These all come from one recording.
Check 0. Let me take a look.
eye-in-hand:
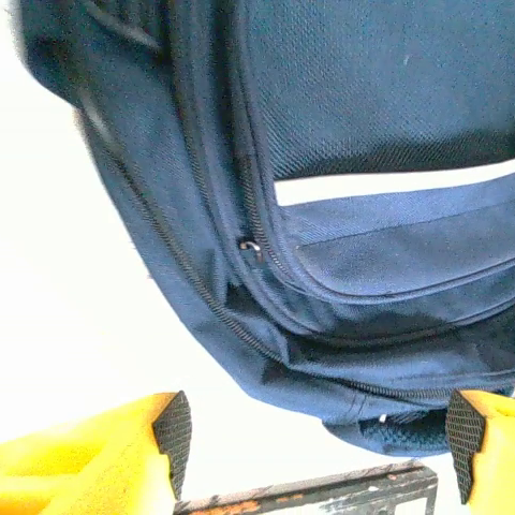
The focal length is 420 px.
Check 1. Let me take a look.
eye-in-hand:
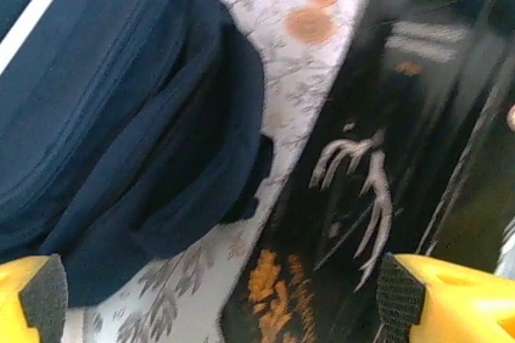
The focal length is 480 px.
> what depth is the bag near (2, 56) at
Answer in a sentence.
The camera is 11 inches from the bag near (2, 56).
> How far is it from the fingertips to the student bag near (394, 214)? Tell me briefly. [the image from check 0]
Around 5 inches to the student bag near (394, 214).
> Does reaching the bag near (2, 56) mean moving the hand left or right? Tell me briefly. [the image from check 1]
left
